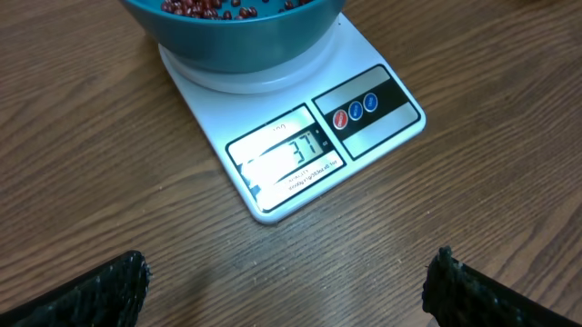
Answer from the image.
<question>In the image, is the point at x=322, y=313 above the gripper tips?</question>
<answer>nope</answer>
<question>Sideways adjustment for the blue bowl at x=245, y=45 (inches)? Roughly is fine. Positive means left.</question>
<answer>1</answer>
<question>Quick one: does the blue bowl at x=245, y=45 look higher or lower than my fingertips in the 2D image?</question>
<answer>higher</answer>
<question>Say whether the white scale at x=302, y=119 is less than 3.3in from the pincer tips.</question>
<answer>nope</answer>
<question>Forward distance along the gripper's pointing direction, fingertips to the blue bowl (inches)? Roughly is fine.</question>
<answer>4</answer>
